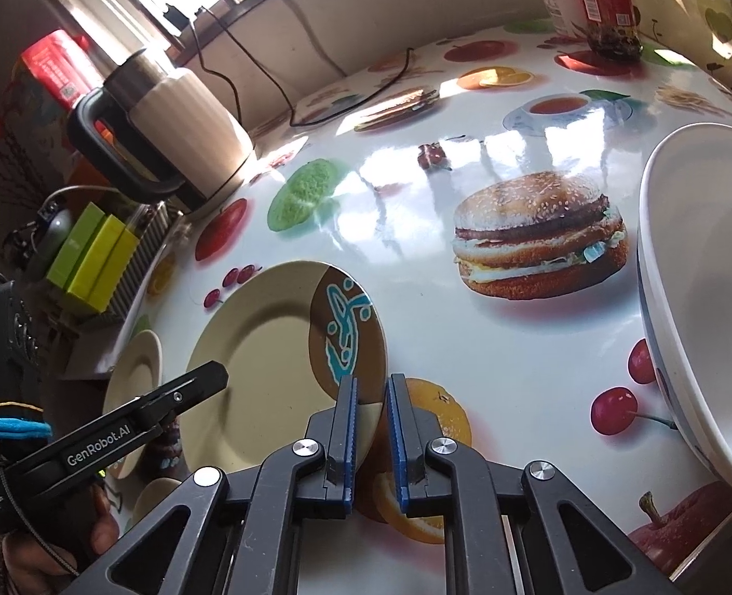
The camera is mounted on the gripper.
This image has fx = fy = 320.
* **3D dist the spot at pixel (126, 105) to the spot at pixel (367, 133):** 283 millimeters
* **the spot at pixel (571, 506) camera range:** 48 millimeters
* **est. distance the spot at pixel (200, 262) to the spot at pixel (372, 143):** 211 millimeters
* **deeper of the spot at pixel (503, 379) and the spot at pixel (126, 105):** the spot at pixel (126, 105)
